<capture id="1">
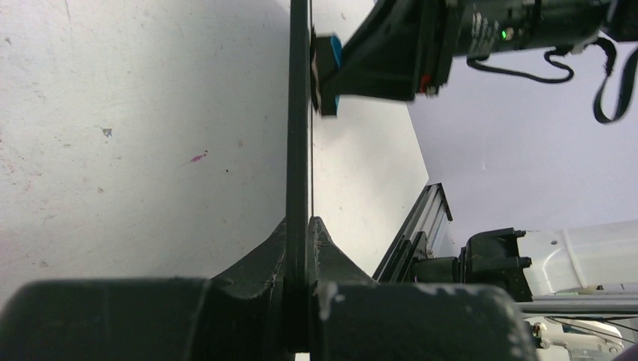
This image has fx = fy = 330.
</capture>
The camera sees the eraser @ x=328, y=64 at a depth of 10.9 inches.
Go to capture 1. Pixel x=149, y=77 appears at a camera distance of 7.6 inches.
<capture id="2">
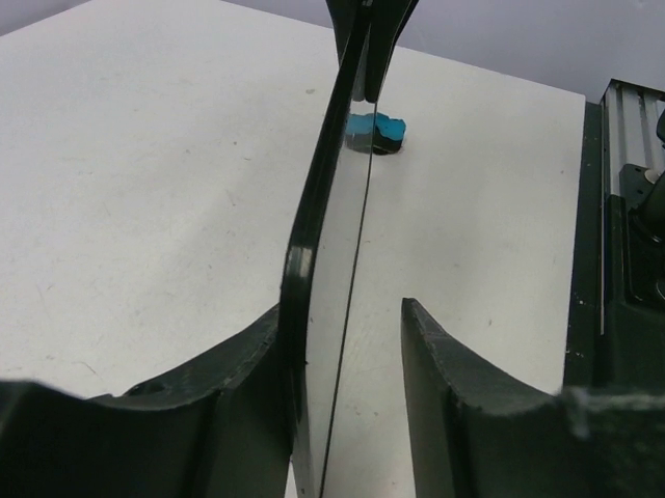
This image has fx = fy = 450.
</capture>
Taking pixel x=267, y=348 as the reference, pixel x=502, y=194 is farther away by 12.9 inches.
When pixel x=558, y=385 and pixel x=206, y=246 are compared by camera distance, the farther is pixel x=206, y=246.
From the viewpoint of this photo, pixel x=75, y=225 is 14.7 inches away.
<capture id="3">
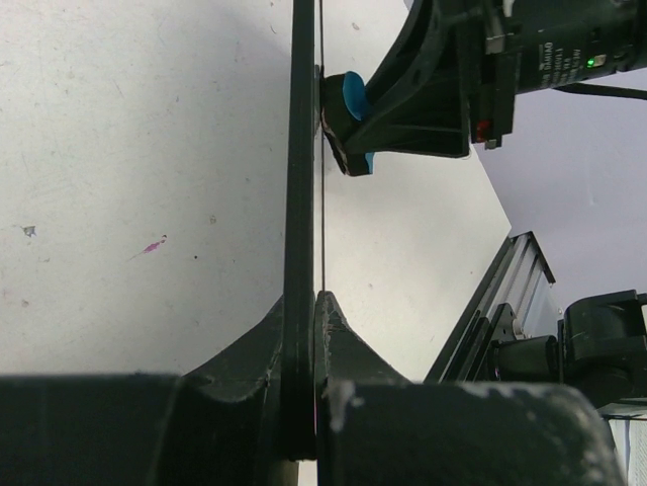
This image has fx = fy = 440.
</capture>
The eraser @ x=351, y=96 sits 10.6 inches from the camera.
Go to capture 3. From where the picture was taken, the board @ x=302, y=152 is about 3.8 inches away.
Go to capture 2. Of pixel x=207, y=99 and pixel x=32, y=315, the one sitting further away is pixel x=207, y=99.
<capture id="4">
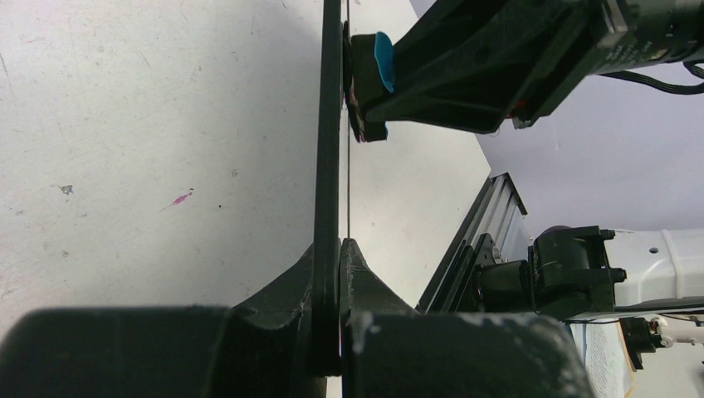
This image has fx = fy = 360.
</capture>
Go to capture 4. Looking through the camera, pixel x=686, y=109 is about 19.9 inches away.
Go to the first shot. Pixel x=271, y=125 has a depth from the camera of 11.1 inches.
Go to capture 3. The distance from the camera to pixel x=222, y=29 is 12.4 inches.
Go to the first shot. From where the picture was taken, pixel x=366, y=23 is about 10.8 inches away.
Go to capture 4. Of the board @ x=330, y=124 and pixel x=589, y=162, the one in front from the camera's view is the board @ x=330, y=124.
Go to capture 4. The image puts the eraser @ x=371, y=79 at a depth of 7.3 inches.
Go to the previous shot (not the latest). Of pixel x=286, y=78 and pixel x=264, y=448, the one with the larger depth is pixel x=286, y=78.
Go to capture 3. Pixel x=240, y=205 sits 10.9 inches from the camera.
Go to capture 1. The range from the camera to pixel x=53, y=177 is 5.7 inches.
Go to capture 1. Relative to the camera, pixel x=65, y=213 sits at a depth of 5.8 inches.
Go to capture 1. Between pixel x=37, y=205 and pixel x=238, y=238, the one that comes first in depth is pixel x=37, y=205.
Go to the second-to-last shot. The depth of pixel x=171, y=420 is 1.4 inches.
